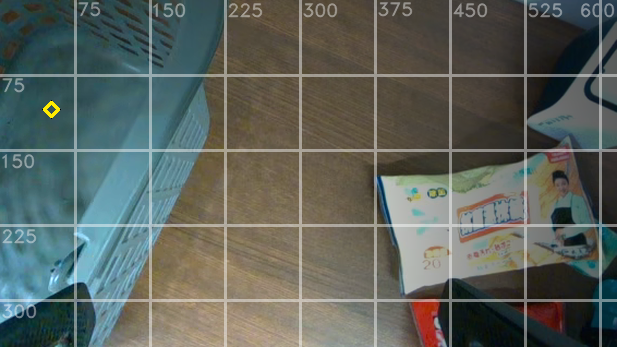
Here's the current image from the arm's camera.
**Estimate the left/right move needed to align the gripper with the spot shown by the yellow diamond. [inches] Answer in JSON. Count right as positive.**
{"right_in": -9.8}

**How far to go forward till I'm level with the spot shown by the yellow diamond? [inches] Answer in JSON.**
{"answer_in": 12.7}

